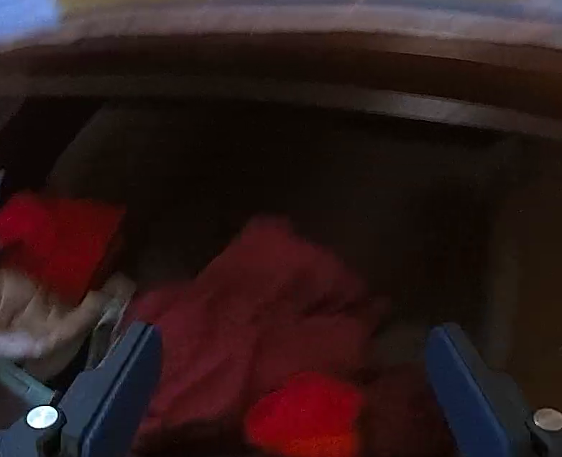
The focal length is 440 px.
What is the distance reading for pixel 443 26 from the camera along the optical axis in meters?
0.18

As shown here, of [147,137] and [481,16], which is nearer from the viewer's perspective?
[481,16]

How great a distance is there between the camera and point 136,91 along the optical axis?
28.4 centimetres

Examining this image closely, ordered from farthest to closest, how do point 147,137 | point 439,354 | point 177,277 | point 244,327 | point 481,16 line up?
point 147,137
point 177,277
point 244,327
point 481,16
point 439,354

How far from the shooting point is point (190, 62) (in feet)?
0.79

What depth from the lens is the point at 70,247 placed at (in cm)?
28.2

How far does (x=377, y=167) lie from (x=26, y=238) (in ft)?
0.87

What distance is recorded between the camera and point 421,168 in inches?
12.76

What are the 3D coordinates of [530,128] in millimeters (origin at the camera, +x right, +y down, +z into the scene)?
(130, -51, 200)

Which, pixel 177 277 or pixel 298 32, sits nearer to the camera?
pixel 298 32

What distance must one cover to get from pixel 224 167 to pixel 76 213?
5.00 inches

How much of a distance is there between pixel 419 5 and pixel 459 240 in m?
0.16

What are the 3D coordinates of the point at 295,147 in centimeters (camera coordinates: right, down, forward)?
(1.2, -6.6, 36.2)

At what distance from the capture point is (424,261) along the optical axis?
10.98 inches

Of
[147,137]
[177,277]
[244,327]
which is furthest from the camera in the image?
[147,137]

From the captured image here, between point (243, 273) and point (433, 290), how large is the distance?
119mm

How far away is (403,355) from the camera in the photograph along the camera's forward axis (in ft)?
0.80

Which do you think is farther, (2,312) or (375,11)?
(2,312)

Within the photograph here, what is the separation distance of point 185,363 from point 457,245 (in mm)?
187

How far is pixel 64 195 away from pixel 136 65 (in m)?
0.18

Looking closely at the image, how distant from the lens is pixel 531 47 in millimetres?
163

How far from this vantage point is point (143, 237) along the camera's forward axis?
13.14 inches

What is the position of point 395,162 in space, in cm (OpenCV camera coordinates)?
(8.9, -5.1, 33.2)
